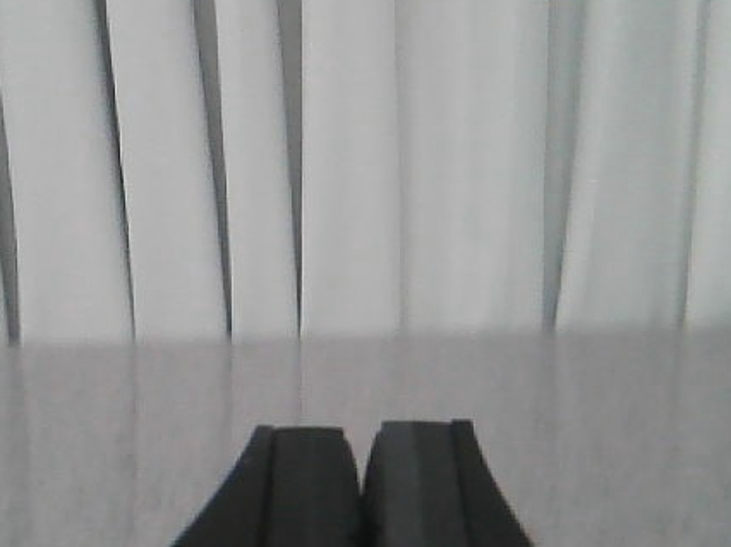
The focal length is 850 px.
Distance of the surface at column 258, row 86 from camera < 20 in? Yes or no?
No
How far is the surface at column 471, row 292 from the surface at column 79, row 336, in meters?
Roughly 0.343 m in a straight line.
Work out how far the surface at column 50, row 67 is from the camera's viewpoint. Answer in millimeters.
678 mm from the camera.
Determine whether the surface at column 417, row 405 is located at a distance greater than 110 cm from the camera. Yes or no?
No
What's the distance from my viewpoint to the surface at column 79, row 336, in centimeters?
It's 72.5 cm away.
